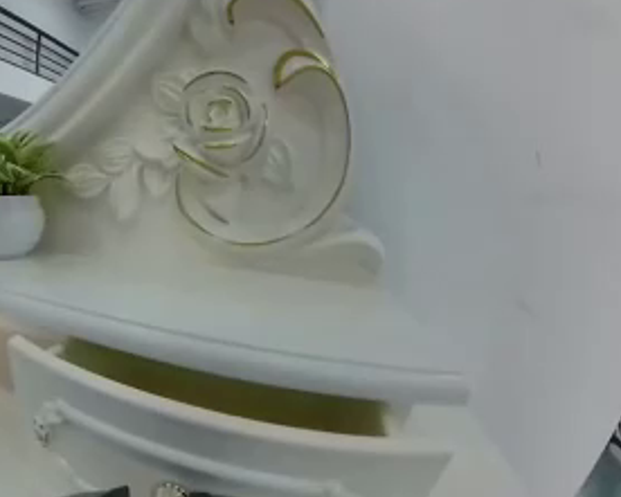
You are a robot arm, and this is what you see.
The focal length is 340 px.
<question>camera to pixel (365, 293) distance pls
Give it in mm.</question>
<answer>247 mm</answer>
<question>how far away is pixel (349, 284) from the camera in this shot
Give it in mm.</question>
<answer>250 mm</answer>
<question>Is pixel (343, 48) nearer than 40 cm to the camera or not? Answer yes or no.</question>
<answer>Yes</answer>
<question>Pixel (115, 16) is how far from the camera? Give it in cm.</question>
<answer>20.6 cm</answer>
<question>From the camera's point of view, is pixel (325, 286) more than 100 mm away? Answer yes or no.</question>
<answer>Yes</answer>
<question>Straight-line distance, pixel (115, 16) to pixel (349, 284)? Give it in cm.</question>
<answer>25.3 cm</answer>
